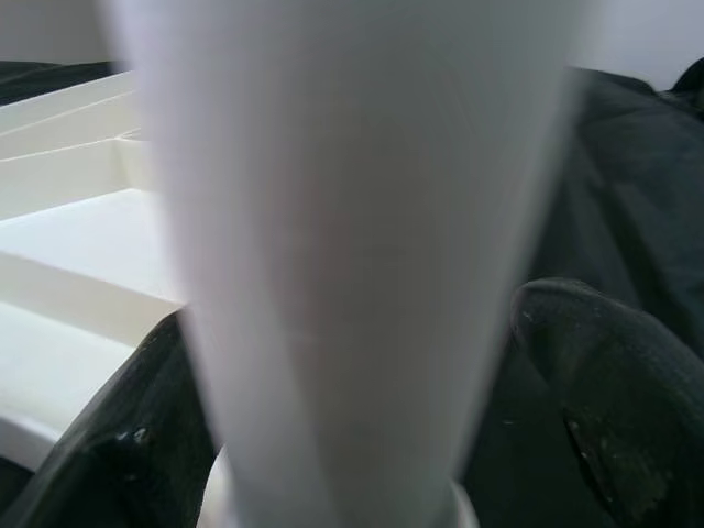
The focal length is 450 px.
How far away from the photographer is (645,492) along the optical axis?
0.204 ft

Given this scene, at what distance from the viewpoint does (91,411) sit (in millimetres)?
63

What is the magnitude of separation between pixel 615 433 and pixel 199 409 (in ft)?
0.208

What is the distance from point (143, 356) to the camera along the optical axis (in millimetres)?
70

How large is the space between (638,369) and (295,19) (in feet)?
0.233

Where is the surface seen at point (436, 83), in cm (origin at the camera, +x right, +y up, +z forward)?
(1.5, 3.0, 7.7)

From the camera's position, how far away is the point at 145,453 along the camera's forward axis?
60 mm

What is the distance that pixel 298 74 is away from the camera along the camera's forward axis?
70 mm

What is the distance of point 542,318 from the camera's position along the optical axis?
8.5cm

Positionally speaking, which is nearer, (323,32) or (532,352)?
(323,32)

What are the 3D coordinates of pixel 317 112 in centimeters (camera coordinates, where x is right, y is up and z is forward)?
(-0.6, 2.4, 7.3)

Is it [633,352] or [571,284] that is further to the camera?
[571,284]

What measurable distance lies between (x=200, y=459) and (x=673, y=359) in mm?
74

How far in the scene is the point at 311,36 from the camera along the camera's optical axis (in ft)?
0.212

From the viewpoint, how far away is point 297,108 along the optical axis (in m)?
0.074

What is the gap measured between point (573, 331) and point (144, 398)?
7.0 centimetres

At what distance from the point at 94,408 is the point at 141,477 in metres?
0.012

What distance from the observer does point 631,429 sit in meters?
0.064

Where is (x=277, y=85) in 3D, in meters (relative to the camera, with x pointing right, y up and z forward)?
(-0.012, 0.028, 0.072)

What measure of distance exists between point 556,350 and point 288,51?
0.224 feet
